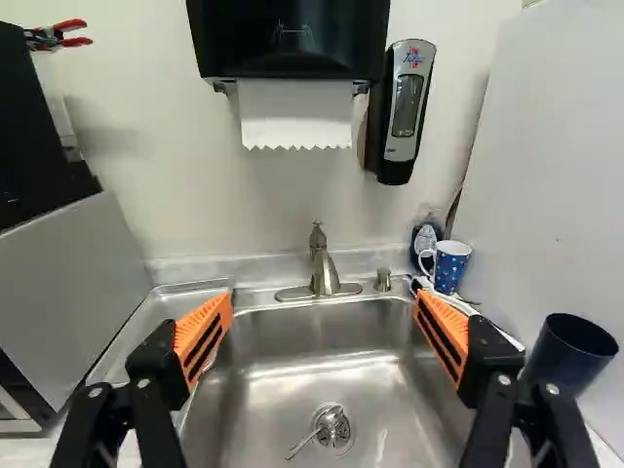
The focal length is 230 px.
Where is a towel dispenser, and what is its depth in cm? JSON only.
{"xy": [289, 39], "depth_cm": 34.0}
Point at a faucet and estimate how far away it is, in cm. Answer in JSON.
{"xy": [324, 285], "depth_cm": 43.5}
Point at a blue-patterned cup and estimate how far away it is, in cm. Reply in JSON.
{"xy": [451, 253], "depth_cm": 61.2}
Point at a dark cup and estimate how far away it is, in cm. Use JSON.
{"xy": [572, 350], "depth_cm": 31.6}
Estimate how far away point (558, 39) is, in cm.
38.4
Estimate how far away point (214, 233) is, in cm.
67.4
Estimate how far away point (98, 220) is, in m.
0.495
